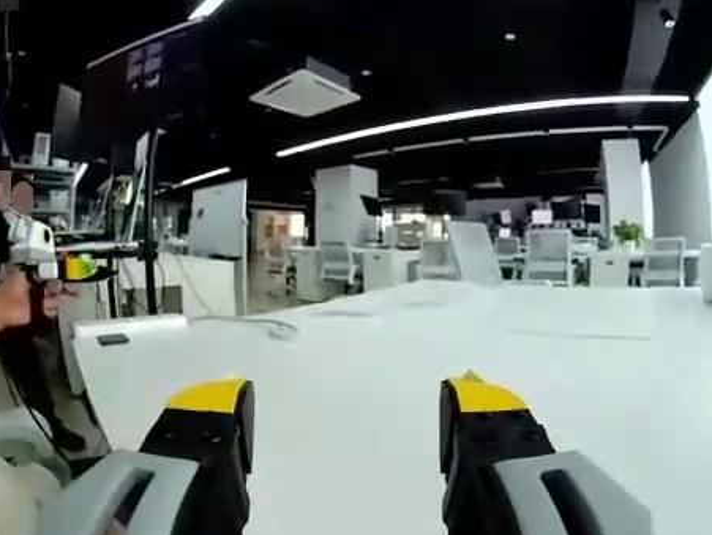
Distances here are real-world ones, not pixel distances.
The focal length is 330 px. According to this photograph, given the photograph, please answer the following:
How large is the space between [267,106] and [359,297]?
3.906 metres

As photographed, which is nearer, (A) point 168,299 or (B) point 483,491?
(B) point 483,491

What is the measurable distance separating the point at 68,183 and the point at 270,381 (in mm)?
4869

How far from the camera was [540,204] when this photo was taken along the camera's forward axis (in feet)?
15.729

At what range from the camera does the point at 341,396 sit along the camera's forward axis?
1.099 feet

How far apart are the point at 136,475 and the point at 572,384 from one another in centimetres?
40.4

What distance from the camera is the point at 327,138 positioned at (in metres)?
4.520

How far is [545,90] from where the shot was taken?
3.207 metres

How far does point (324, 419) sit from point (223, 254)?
8.234ft

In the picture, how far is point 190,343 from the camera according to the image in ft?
1.532

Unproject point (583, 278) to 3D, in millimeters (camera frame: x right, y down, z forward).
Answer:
(2292, 172, 2799)

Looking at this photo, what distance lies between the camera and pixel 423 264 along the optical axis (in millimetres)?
3942

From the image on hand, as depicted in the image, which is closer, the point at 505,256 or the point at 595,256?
the point at 595,256

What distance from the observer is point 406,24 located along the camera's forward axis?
7.675 feet

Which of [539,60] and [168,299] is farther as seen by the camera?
[539,60]

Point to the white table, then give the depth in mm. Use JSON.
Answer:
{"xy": [600, 385], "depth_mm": 288}

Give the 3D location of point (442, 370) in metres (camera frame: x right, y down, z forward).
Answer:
(0.111, 0.133, 0.404)

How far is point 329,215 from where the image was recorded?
5075mm
